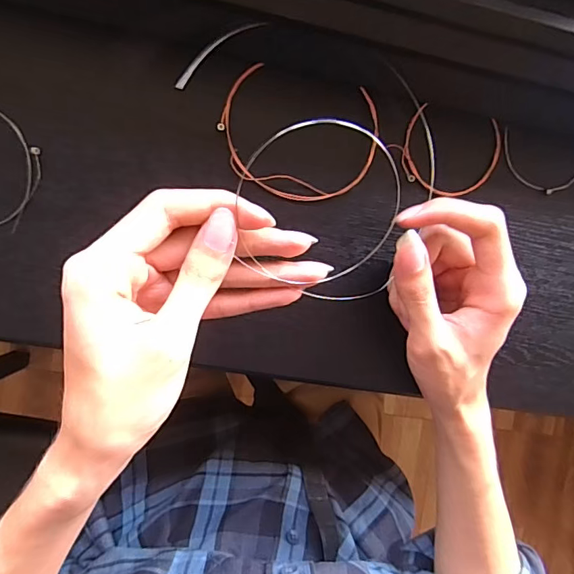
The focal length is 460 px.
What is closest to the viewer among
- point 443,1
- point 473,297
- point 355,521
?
point 443,1

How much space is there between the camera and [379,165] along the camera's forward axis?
0.967ft

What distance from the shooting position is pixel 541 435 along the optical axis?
1.14 meters

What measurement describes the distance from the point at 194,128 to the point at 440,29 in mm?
144

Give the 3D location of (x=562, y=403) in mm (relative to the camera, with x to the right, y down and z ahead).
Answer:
(206, 87, 342)

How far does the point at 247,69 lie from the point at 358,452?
379mm

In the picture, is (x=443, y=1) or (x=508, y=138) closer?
(x=443, y=1)

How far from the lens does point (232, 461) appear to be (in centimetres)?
42.3

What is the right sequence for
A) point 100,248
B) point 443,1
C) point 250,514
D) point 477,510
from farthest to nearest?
point 250,514 > point 477,510 > point 443,1 > point 100,248

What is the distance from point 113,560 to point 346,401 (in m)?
0.26

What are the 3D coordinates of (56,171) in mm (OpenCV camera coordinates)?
(-137, -69, 271)

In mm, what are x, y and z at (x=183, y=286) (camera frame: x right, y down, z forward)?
(-45, 0, 200)

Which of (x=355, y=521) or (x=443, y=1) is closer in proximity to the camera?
(x=443, y=1)

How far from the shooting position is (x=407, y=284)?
9.02 inches

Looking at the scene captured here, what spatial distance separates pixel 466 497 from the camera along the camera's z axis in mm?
303

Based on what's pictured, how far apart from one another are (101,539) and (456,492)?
295mm

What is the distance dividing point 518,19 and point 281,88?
130 millimetres

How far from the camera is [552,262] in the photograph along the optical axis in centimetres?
32.0

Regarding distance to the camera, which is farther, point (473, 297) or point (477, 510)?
point (477, 510)

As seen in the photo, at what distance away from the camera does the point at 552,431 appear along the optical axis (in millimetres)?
1135

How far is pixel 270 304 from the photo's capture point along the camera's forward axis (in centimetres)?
22.7

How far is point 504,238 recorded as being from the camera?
23.3 centimetres

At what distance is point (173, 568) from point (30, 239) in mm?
237
